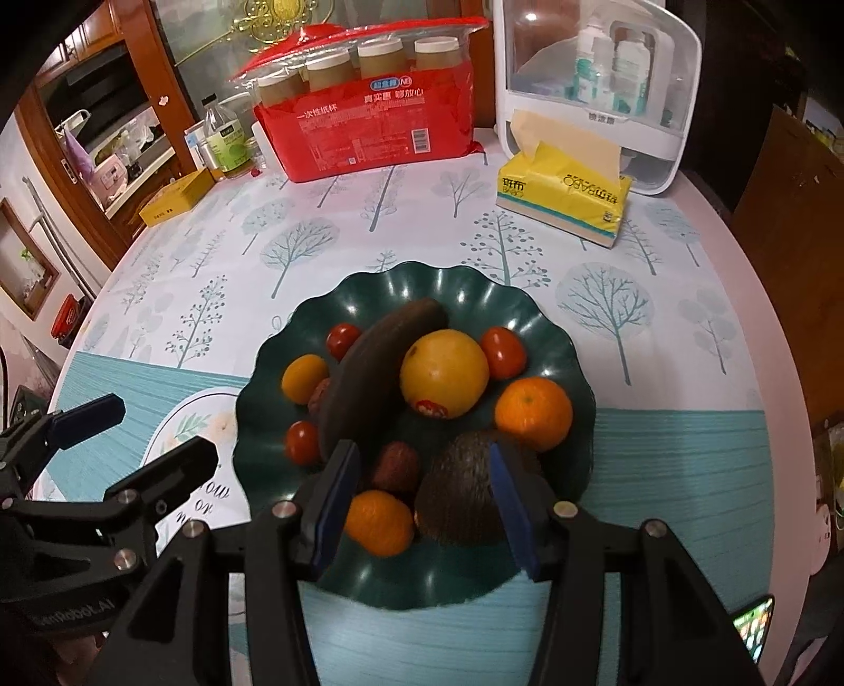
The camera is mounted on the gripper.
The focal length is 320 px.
Suppose the yellow tissue pack and the big yellow fruit located at [443, 377] were aligned directly in front of the lens, one behind the other. Which would hide the other, the yellow tissue pack or the big yellow fruit located at [443, 377]?
A: the yellow tissue pack
B: the big yellow fruit

B

Is it true that the yellow tissue pack is anywhere but the right half of the image?
A: no
B: yes

A

Should the photographer's focus distance for the yellow tissue pack be set farther or nearer compared with that for the big yellow fruit located at [443, 377]?
A: farther
B: nearer

A

